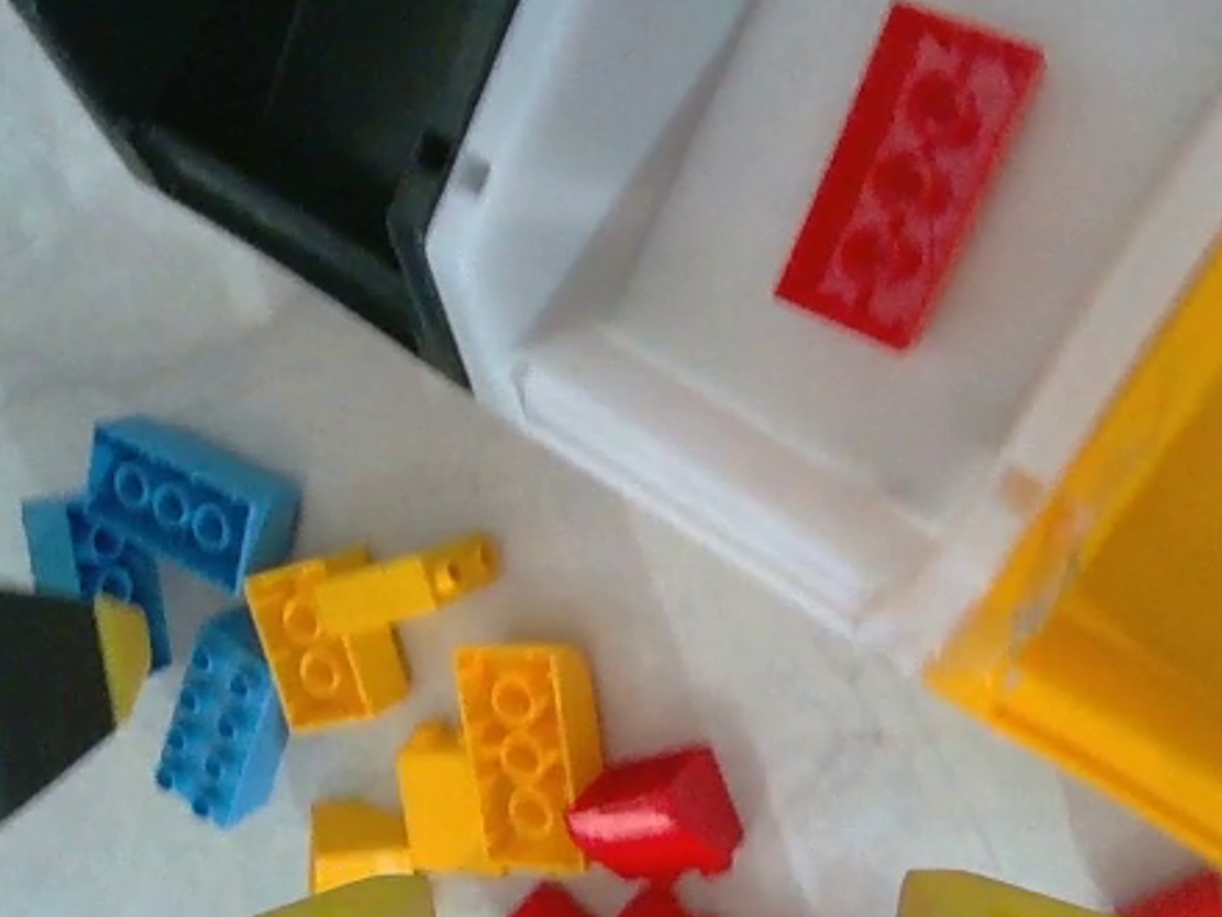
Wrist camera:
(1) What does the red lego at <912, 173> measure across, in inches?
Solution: 1.3 inches
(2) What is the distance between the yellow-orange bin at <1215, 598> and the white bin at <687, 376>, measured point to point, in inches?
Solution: 5.1 inches
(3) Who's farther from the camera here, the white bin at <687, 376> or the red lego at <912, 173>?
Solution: the white bin
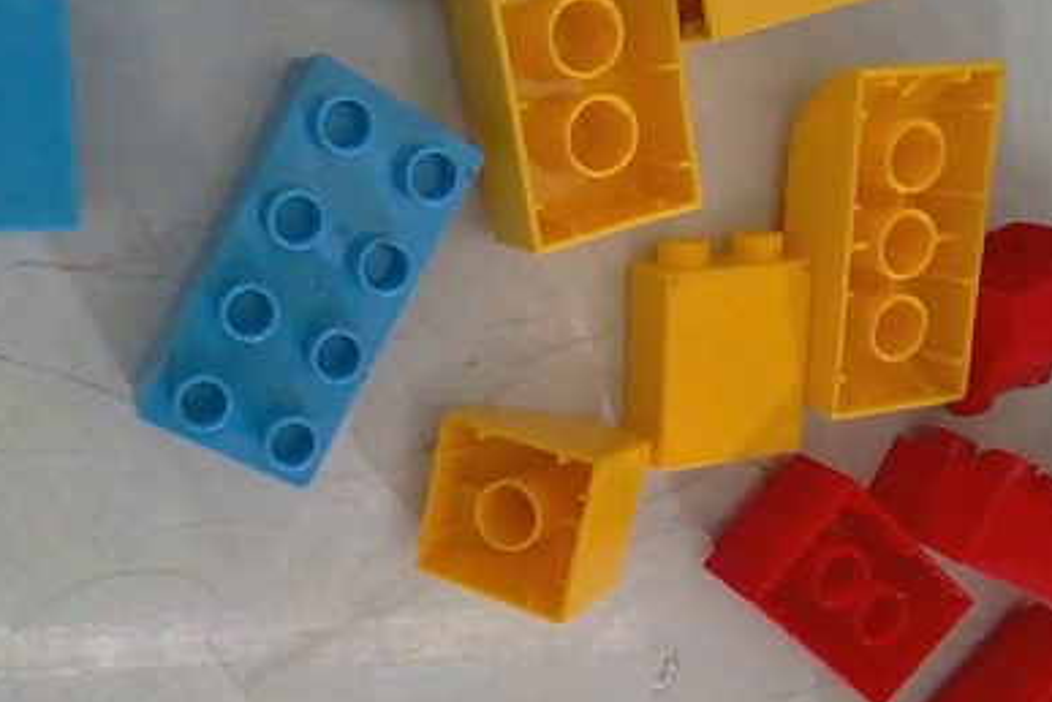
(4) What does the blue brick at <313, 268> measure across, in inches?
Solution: 1.3 inches
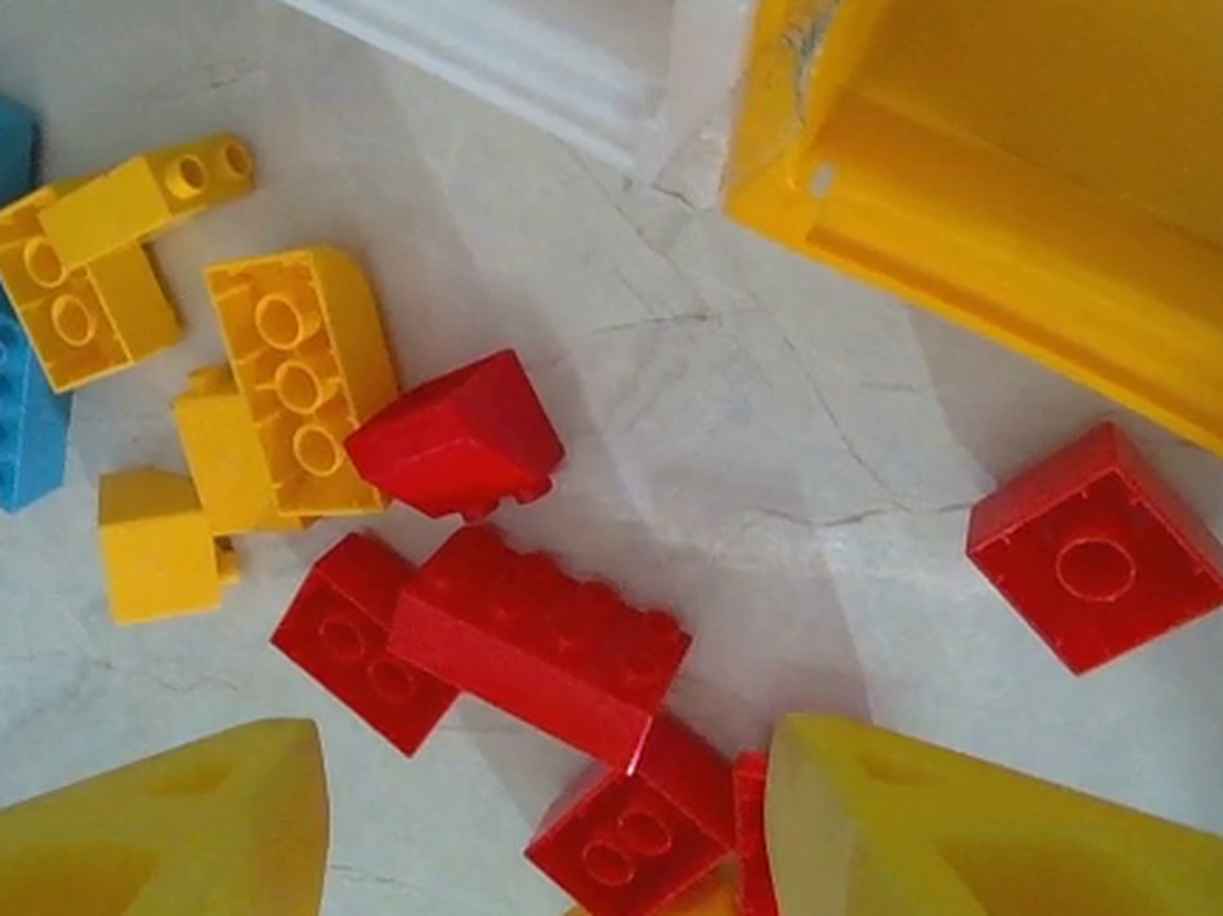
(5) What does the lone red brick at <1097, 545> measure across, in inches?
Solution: 1.4 inches
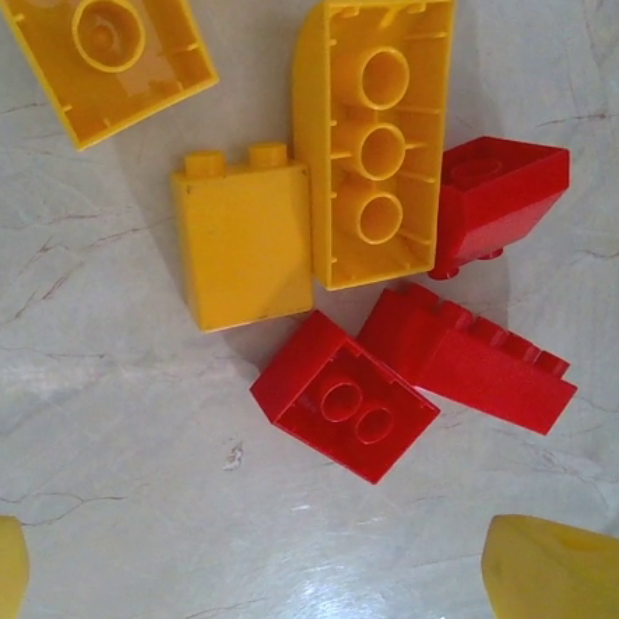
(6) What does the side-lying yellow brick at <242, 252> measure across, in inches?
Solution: 1.3 inches
